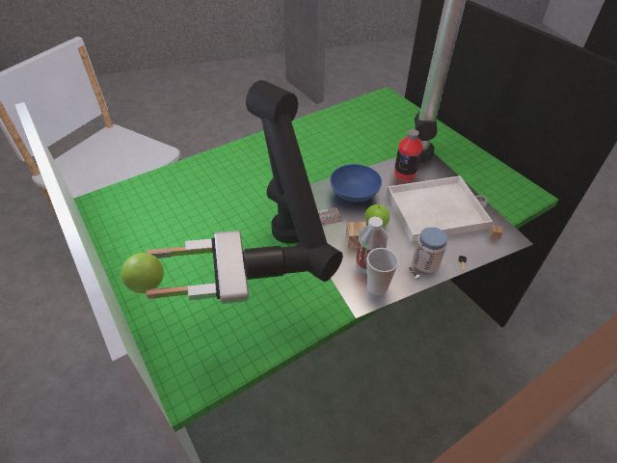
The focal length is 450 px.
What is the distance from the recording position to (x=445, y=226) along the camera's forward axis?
1.158 meters

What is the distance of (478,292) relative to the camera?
1.859 m

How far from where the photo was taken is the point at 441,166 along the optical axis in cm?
133.2

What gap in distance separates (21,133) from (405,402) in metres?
1.713

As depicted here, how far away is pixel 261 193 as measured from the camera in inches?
49.21

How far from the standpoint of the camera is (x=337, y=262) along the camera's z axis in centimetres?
87.9

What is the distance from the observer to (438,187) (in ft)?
4.140

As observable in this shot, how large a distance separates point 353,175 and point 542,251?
2.380ft

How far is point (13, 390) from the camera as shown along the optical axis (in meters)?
1.637

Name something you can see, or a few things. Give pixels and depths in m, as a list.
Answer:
- jar (430, 249): 0.999 m
- bottle (408, 155): 1.233 m
- bowl (356, 182): 1.272 m

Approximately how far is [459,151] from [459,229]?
359 millimetres

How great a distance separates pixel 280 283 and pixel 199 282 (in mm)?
188

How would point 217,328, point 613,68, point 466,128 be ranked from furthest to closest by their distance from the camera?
point 466,128, point 613,68, point 217,328

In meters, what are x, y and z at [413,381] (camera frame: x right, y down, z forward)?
(0.389, 0.557, 1.665)

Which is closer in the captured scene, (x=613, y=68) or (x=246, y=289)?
(x=246, y=289)

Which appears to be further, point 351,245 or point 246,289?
point 351,245

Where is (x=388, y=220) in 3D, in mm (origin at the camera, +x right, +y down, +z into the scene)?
(200, -28, 1125)

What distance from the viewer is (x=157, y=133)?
275.0 centimetres
